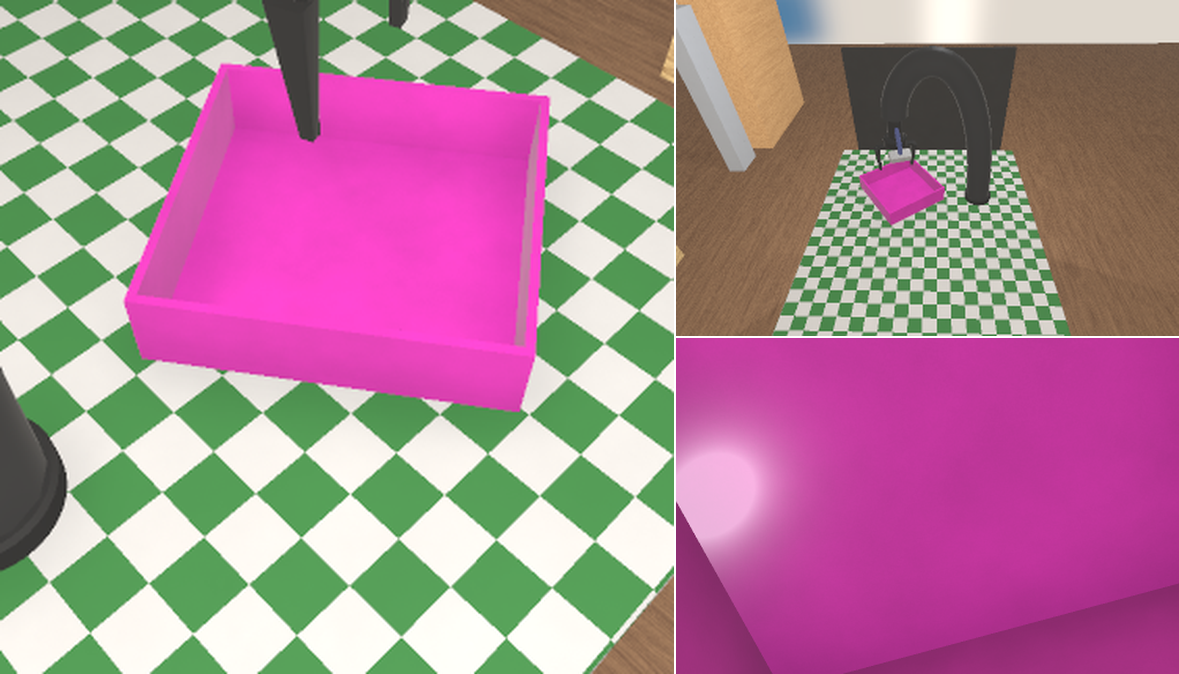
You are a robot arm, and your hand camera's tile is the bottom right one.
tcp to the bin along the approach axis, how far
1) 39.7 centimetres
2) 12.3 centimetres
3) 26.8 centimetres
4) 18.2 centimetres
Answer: 2) 12.3 centimetres
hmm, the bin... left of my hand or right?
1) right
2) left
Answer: 2) left
